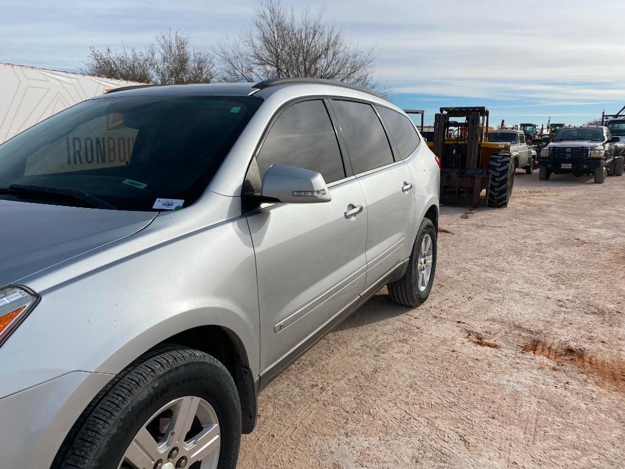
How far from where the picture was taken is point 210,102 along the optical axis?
8.52 ft

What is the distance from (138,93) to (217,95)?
1.98ft

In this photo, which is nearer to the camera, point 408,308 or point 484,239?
point 408,308

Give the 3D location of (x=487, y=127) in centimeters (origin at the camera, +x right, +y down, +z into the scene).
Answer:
(419, -255, 1200)

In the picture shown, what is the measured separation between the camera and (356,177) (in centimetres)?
309

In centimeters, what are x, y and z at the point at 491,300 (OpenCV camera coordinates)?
(173, 64, 485)

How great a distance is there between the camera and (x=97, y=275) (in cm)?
153

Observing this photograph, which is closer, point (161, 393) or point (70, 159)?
point (161, 393)

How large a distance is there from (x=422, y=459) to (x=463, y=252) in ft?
15.5

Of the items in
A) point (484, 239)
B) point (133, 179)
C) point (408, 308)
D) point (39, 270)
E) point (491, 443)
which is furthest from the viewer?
point (484, 239)

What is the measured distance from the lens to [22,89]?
1061cm

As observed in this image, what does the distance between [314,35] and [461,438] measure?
2741 centimetres

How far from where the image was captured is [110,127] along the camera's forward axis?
2678 millimetres

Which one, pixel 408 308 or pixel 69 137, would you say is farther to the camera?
pixel 408 308

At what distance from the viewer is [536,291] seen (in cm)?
509

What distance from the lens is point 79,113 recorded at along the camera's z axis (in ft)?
9.57

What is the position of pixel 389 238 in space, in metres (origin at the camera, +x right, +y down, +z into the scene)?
(0.54, 0.03, 3.55)

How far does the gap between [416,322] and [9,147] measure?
3229 mm

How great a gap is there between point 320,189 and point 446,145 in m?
10.6

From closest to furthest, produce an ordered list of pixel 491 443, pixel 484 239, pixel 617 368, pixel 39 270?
1. pixel 39 270
2. pixel 491 443
3. pixel 617 368
4. pixel 484 239

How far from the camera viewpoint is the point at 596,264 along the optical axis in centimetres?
612

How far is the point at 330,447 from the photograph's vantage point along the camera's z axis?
8.62 feet

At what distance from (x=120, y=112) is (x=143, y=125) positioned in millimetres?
254
